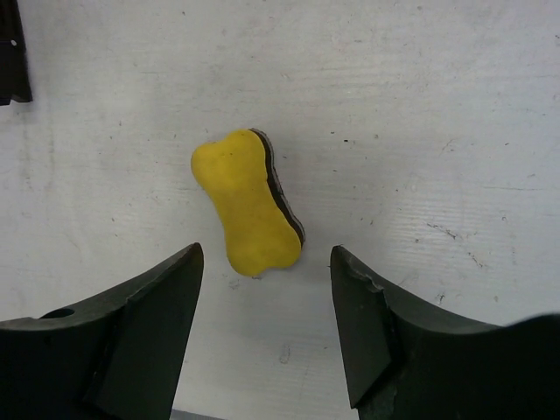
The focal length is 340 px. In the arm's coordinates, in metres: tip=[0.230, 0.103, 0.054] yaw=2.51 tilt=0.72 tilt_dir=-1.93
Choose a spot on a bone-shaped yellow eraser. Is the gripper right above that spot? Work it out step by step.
Bone-shaped yellow eraser: at (232, 168)
Where the gripper would land: (278, 239)
Gap right in the picture ≈ -0.023 m
Gap up in the picture ≈ 0.035 m
Picture right, in the arm's axes = (cos(yaw), sin(yaw)) = (cos(2.51), sin(2.51)) = (-0.807, 0.590)
Picture up, in the arm's axes = (-sin(yaw), cos(yaw)) = (-0.590, -0.807)
Move = gap right × picture right + gap up × picture up = -0.023 × (-0.807, 0.590) + 0.035 × (-0.590, -0.807) = (-0.002, -0.042) m
Target = tip + move = (0.230, 0.103) + (-0.002, -0.042) = (0.228, 0.061) m
Length of the move = √((-0.002)² + (-0.042)²) = 0.042 m
Lined up (within 0.02 m)? 0.042 ≥ 0.02, so no
